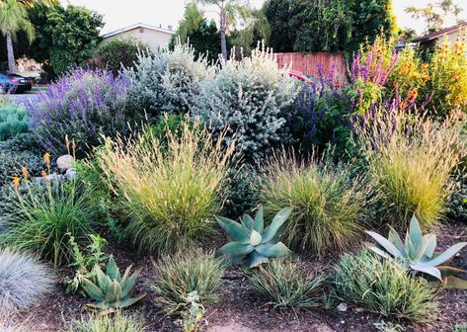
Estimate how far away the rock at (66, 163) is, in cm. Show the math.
Edge pixels: (56, 162), (74, 162)
Real size ≈ 23.3 cm
Size in the image = 74 - 56 = 18 px
Focal length ≈ 390 px
Depth = focal length × real size / size in the image = 390 × 23.3 / 18 = 504.8 cm
